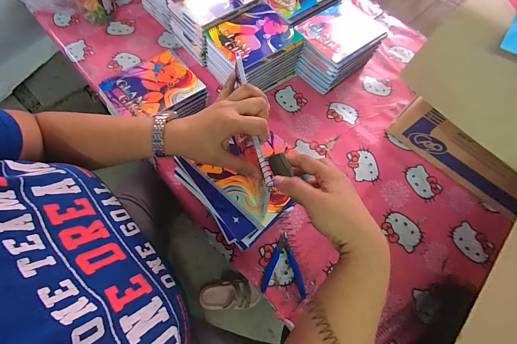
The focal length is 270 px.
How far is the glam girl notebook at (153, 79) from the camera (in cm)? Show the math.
Opposite edges: (98, 85), (205, 86)
Real span parallel to the image plane ~ 24.7 cm
Apparent span = sqrt((205 - 98)**2 + (86 - 85)**2) = 107 px
Depth = focal length * real span / apparent span = 270 * 24.7 / 107 = 62.3 cm
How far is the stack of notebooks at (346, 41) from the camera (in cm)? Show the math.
Opposite edges: (295, 73), (372, 17)
Real span parallel to the image plane ~ 25.8 cm
Apparent span = sqrt((372 - 295)**2 + (73 - 17)**2) = 95 px
Depth = focal length * real span / apparent span = 270 * 25.8 / 95 = 73.3 cm
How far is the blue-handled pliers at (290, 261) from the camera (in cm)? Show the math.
Opposite edges: (284, 234), (303, 300)
Real span parallel to the image plane ~ 13.7 cm
Apparent span = sqrt((303 - 284)**2 + (300 - 234)**2) = 69 px
Depth = focal length * real span / apparent span = 270 * 13.7 / 69 = 53.6 cm
